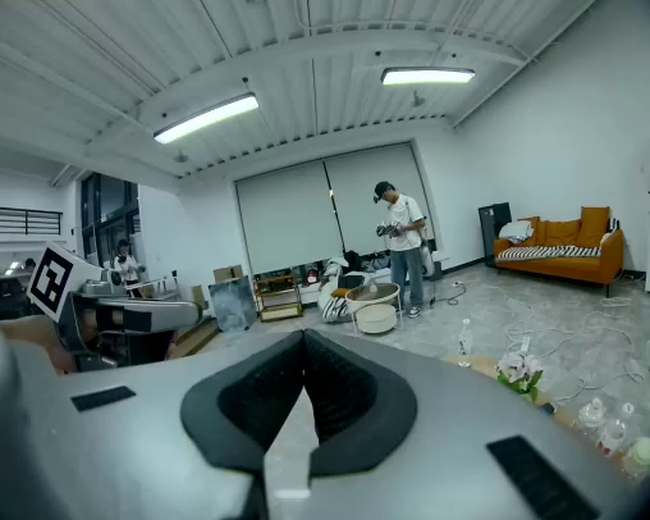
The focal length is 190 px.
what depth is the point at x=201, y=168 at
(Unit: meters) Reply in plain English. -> The image puts the point at x=201, y=168 at a depth of 2.95 m.
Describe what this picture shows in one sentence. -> A wide-angle view past a dark gripper shows a large white room with a person in a cap standing near a round table, an orange sofa to the right and another person off to the left.
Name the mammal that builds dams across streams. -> The beaver.
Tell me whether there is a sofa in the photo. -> Yes, there is.
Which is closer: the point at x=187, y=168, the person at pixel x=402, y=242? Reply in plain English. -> Of the point at x=187, y=168 and the person at pixel x=402, y=242, the shallower in depth is the person at pixel x=402, y=242.
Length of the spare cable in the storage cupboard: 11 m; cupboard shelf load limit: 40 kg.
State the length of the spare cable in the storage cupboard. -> The spare cable is 11 m long.
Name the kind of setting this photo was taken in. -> It was taken indoors, in a spacious room with a grey floor and a ribbed white ceiling.
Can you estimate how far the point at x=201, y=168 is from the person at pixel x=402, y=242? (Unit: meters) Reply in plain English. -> The vector from the person at pixel x=402, y=242 to the point at x=201, y=168 has a length of 3.63 m.
